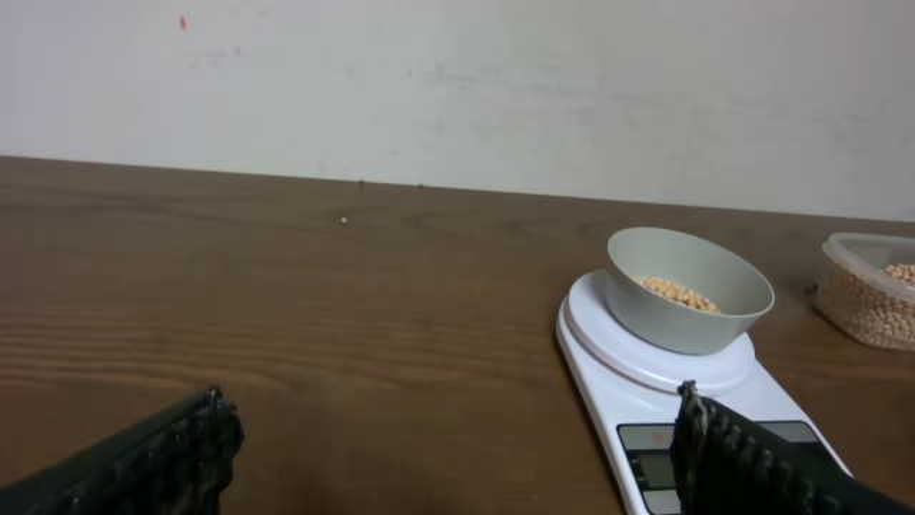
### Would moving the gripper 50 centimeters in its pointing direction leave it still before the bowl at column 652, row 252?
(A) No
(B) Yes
A

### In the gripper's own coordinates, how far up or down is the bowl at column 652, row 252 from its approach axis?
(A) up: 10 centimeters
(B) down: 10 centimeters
B

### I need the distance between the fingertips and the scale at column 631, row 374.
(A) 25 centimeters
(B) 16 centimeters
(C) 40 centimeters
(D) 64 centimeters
A

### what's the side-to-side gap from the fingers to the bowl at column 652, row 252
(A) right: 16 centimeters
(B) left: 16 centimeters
A

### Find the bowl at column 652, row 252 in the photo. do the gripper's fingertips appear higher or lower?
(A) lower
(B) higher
A

